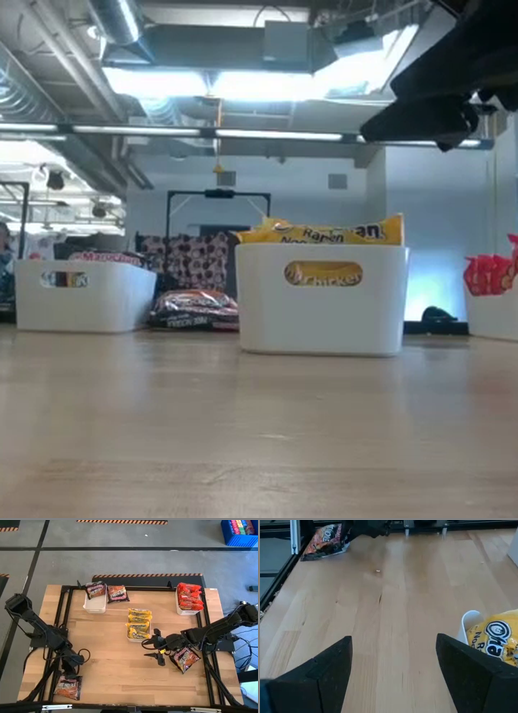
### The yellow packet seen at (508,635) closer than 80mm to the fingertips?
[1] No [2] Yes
1

